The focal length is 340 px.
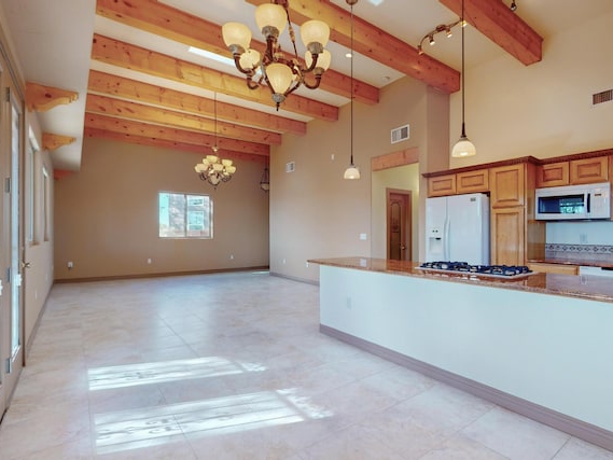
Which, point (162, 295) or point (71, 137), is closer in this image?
point (71, 137)

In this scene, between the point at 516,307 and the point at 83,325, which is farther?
the point at 83,325

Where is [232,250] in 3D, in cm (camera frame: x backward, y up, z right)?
(-1050, -63, -228)

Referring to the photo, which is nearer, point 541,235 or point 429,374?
point 429,374

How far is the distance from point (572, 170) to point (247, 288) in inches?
233

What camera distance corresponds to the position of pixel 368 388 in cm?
272

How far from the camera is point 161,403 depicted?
97.8 inches

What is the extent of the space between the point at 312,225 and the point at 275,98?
5218 mm

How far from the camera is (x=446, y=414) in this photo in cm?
234

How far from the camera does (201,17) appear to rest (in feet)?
13.0

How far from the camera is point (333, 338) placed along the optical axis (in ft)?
13.0

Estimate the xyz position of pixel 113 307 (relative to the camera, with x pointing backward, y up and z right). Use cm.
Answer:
(-559, -127, -316)

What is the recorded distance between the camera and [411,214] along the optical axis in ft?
24.6

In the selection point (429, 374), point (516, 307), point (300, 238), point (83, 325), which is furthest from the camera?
point (300, 238)

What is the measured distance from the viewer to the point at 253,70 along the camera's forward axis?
3.00 m

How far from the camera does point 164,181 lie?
30.7ft

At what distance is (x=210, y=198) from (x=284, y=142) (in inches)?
115

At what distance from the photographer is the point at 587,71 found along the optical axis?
14.0 feet

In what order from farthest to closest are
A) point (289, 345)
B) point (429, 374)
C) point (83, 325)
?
point (83, 325)
point (289, 345)
point (429, 374)

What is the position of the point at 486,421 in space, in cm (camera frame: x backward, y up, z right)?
(-225, -125, 117)

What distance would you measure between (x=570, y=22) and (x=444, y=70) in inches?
59.7

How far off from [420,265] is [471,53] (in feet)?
11.4

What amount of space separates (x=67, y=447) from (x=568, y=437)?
9.72ft
